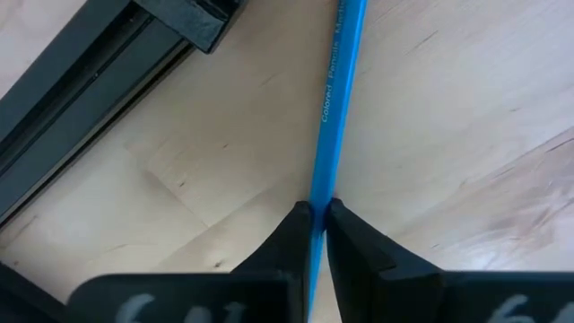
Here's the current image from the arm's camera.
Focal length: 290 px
- What is the depth value of the blue pencil seen at [336, 99]? Roughly is fine. Don't use digits.
- eight centimetres
- Give me the depth of the black frame rail seen at [81, 99]. Roughly is fine. Don't use digits.
- eight centimetres
- In this picture, how far from the camera is the point at [327, 117]? Roughly is fine. Don't use digits.
- eight centimetres
- Please tell me the depth of the point at [339, 220] as seen from the camera. Roughly is fine. Don't use digits.
- nine centimetres
- Any idea how far the black frame rail seen at [81, 99] is from the point at [112, 28]? Roughly is fine. Don't use digits.
- two centimetres
